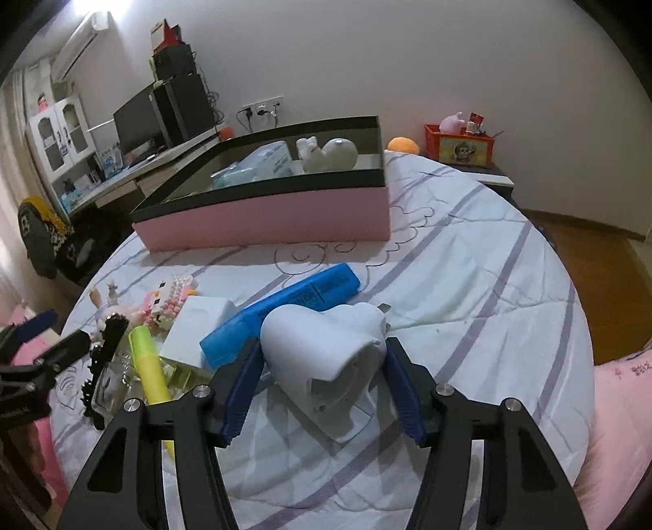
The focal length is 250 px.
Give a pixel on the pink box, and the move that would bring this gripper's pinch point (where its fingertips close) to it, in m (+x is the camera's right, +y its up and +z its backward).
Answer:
(265, 212), offset (-0.045, 0.090, -0.062)

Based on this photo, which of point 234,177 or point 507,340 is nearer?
point 507,340

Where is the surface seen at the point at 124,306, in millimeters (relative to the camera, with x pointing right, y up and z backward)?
(-194, -26, -192)

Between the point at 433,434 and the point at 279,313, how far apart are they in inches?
3.05

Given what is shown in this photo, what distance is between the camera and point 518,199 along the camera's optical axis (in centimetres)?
116.2

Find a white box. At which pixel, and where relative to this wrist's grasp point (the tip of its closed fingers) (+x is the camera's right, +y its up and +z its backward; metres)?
[199, 326], offset (-0.073, 0.009, -0.007)

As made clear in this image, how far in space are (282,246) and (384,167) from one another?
103 mm

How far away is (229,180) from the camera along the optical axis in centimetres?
19.8

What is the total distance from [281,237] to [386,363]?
14.0 cm

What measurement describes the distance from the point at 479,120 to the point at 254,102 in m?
1.191

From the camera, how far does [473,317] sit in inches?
4.90

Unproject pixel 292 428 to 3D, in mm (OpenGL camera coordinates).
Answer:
(-13, -70, -104)

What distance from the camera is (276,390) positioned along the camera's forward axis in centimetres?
12.0

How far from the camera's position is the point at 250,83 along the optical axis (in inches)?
39.50

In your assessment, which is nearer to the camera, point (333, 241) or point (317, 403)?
point (317, 403)

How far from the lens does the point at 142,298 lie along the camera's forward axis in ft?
0.639

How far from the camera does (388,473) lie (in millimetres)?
80

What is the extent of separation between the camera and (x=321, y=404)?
0.096 meters

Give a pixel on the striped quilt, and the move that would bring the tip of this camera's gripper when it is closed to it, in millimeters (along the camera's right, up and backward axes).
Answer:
(469, 261), offset (103, 50, -25)

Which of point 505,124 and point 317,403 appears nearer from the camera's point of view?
point 317,403
